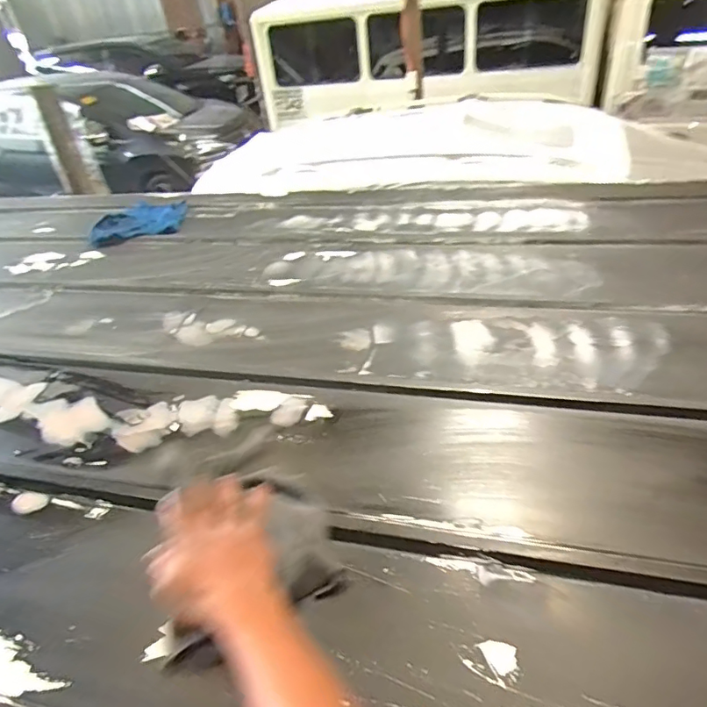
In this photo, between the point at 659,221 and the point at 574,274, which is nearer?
the point at 574,274

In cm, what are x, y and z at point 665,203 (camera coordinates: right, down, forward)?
(64.9, -31.3, 108.2)

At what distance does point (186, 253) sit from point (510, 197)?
0.736m

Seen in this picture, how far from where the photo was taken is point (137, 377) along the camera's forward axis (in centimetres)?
75.0

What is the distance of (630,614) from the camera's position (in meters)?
0.431

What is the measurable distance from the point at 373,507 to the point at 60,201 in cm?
139.3

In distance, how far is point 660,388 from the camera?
0.636m

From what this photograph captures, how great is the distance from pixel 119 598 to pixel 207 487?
12.8 cm

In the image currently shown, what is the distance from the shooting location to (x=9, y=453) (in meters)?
0.662

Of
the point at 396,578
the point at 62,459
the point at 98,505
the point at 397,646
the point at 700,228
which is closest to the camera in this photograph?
the point at 397,646

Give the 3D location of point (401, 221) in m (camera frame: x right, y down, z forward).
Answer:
(0.106, -0.293, 1.154)

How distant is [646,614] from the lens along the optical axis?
431mm

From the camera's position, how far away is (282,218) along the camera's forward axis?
3.990 feet

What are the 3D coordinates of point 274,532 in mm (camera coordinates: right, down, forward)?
(-75, 172, 499)

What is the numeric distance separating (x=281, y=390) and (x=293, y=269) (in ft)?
1.175

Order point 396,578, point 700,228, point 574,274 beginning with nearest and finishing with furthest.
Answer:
point 396,578 < point 574,274 < point 700,228

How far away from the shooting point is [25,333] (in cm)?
89.6

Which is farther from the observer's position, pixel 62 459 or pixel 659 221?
pixel 659 221

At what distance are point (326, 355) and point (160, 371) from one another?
249 mm

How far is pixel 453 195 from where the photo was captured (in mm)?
1271

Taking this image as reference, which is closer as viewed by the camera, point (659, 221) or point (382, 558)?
point (382, 558)

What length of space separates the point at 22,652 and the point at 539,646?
0.448 metres

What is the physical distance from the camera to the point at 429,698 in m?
0.402
